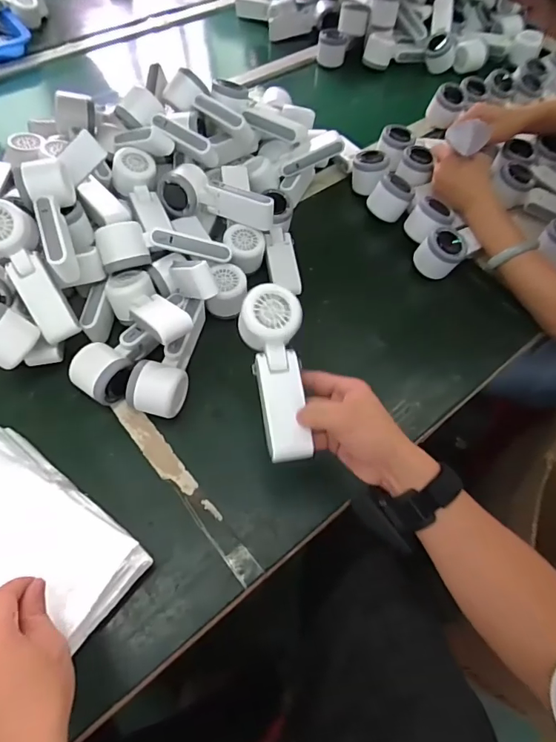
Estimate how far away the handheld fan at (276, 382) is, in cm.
45.3
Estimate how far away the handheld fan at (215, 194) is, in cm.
64.2
